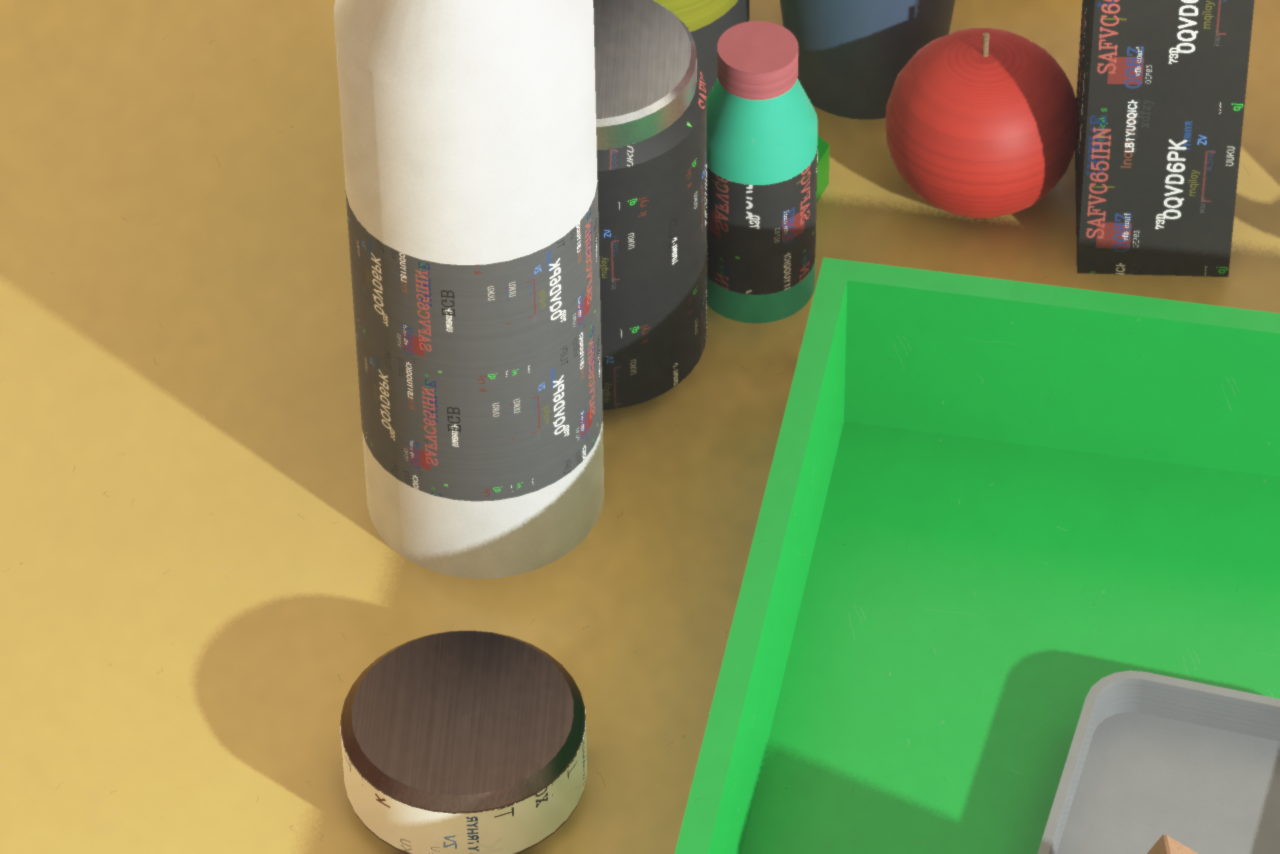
Prompt: The can near (464, 745) is how far from the bottle near (760, 178) in m?
Response: ~0.27m

Prompt: Straight-line distance, the spot at (1108, 797) to the spot at (599, 842) in m?
Response: ~0.18m

Prompt: I'd like the distance from the camera to the can near (464, 745). Give it in m.
Response: ~1.76m

